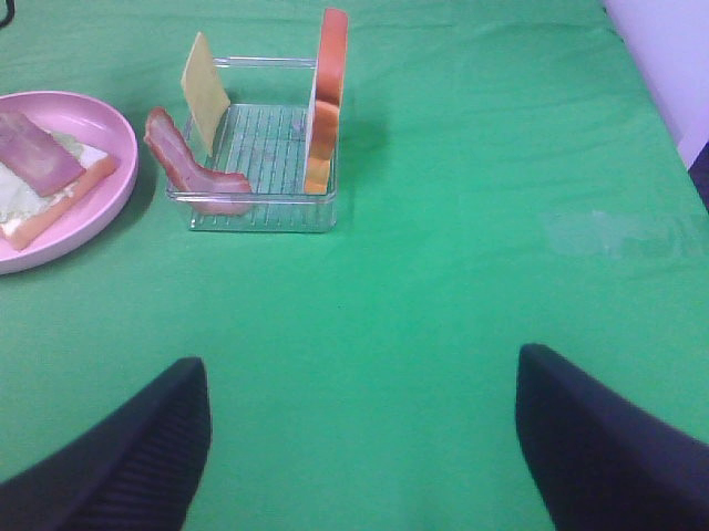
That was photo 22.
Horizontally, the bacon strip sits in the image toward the left.
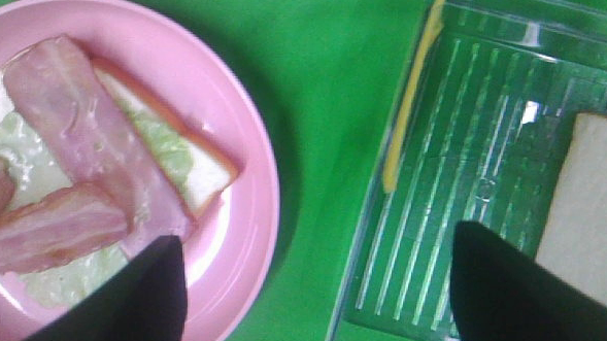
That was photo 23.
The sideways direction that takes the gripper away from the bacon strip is right.
